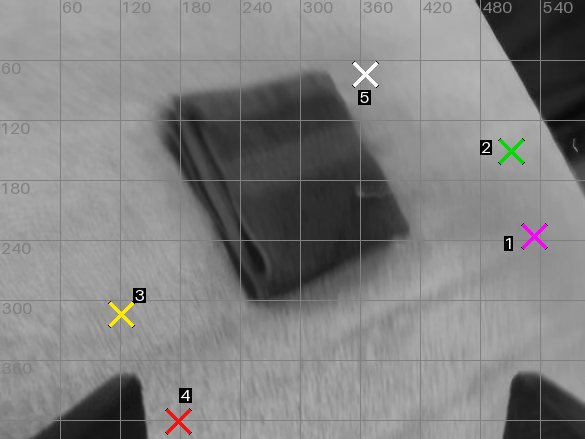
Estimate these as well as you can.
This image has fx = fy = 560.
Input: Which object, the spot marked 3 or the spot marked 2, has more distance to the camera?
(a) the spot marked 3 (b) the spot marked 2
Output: (b) the spot marked 2
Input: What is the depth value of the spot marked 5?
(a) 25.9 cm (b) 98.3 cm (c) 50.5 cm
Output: (c) 50.5 cm
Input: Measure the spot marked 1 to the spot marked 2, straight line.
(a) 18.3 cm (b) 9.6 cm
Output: (b) 9.6 cm
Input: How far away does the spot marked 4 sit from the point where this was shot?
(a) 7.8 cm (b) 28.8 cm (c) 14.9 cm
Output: (b) 28.8 cm
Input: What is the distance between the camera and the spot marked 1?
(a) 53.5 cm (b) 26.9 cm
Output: (a) 53.5 cm
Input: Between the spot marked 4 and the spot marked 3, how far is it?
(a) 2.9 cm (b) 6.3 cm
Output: (b) 6.3 cm
